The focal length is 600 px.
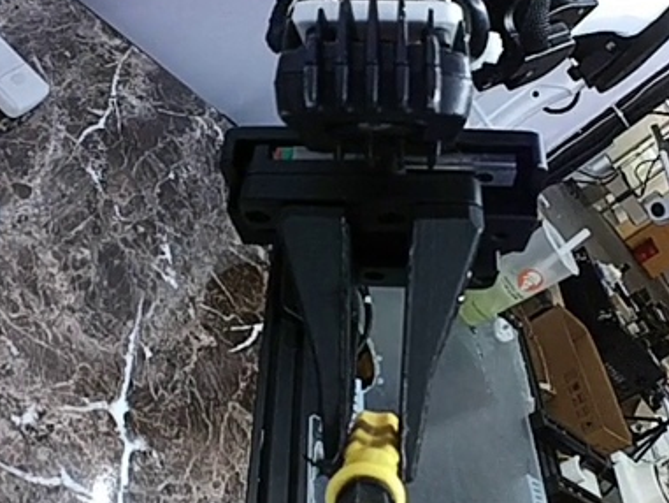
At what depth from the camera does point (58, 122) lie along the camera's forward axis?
477 mm

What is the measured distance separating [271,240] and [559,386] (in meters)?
2.158

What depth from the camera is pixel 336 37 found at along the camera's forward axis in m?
0.101

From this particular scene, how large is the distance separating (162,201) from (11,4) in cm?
25.7

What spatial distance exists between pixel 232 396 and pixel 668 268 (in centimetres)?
612.6

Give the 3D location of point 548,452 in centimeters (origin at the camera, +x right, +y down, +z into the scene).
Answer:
(31.9, 30.3, 83.1)

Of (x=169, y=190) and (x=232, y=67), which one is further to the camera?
(x=232, y=67)

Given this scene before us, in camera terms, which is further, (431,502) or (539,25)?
(431,502)

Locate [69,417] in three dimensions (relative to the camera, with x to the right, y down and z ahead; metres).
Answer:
(-0.166, 0.105, 0.345)

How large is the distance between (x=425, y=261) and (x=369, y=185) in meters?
0.028

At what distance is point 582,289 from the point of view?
3.304 m

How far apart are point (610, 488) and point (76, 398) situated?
0.886 metres

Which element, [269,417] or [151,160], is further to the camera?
[151,160]

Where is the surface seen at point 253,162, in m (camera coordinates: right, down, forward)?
(-0.025, -0.027, 0.182)

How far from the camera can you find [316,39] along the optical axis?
0.100 meters

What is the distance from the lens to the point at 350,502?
0.125 metres

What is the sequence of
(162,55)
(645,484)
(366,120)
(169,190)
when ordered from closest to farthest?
(366,120) < (169,190) < (162,55) < (645,484)

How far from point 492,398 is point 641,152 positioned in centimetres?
41.4

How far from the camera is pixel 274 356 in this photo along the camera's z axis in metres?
0.528

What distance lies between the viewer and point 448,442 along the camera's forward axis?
656mm

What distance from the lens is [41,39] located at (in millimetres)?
511

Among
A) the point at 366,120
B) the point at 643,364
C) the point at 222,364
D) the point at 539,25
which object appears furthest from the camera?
the point at 643,364

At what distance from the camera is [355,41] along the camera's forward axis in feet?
0.327
